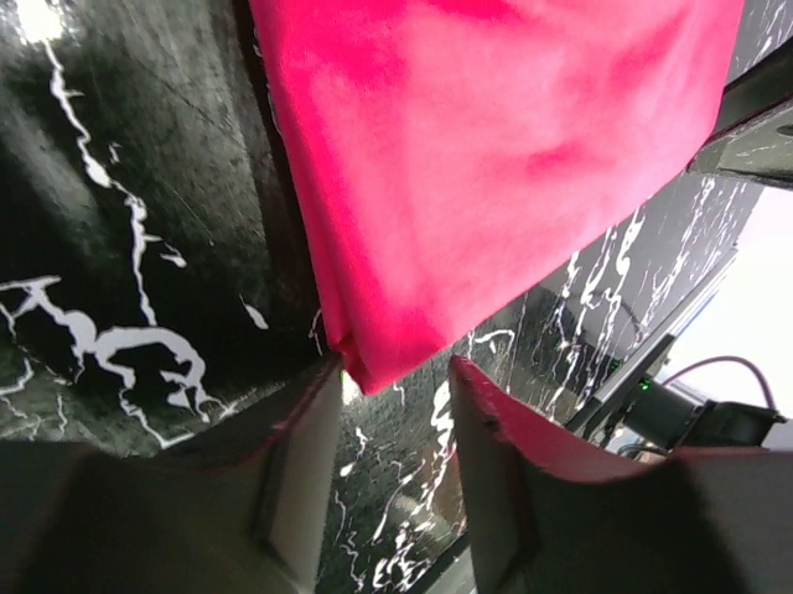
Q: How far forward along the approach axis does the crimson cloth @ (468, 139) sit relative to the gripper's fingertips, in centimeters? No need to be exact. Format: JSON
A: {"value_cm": 3}
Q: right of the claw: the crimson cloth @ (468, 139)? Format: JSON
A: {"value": true}
